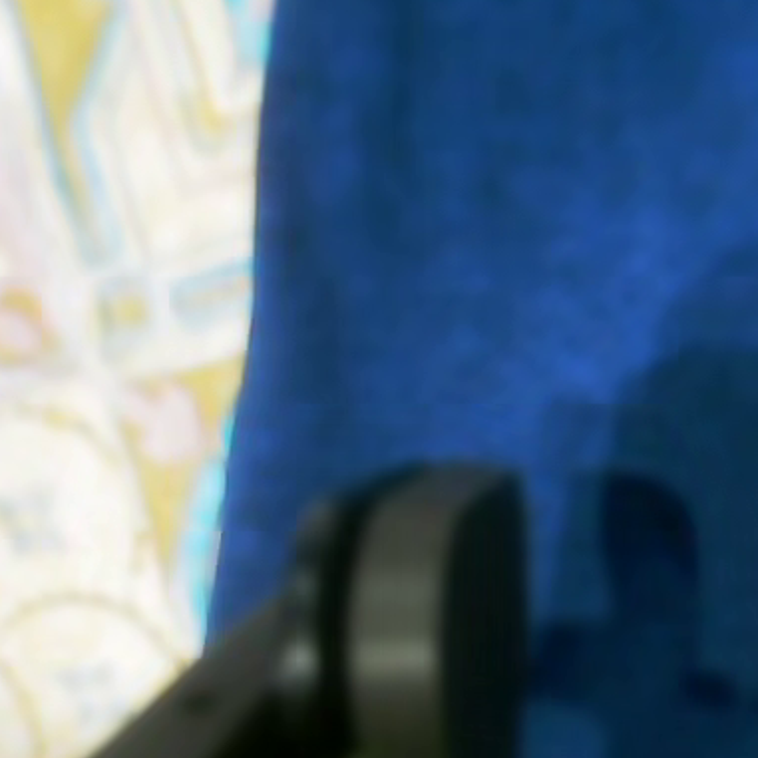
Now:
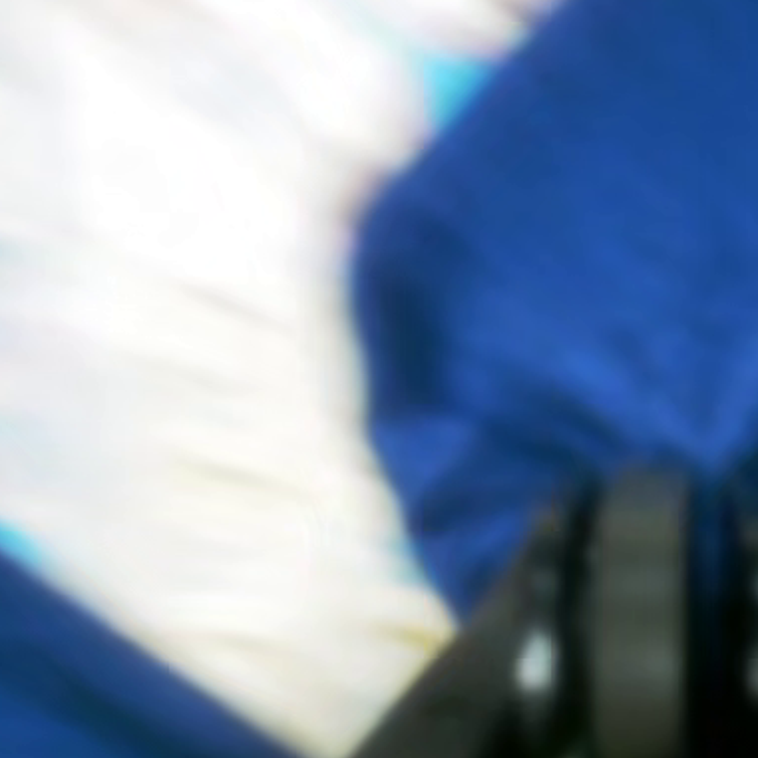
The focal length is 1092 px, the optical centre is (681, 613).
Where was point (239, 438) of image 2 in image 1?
out of view
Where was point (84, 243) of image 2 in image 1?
out of view
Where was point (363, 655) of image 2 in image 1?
out of view
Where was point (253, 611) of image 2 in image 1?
out of view
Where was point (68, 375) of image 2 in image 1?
out of view
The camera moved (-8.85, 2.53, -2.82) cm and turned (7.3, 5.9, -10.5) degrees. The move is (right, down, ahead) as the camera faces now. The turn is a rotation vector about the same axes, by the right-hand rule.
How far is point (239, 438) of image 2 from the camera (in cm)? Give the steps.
Same point in image 1: out of view, so can't triangulate
Depth ≈ 18.4 cm
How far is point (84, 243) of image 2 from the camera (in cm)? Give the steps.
Same point in image 1: out of view, so can't triangulate
Depth ≈ 18.0 cm
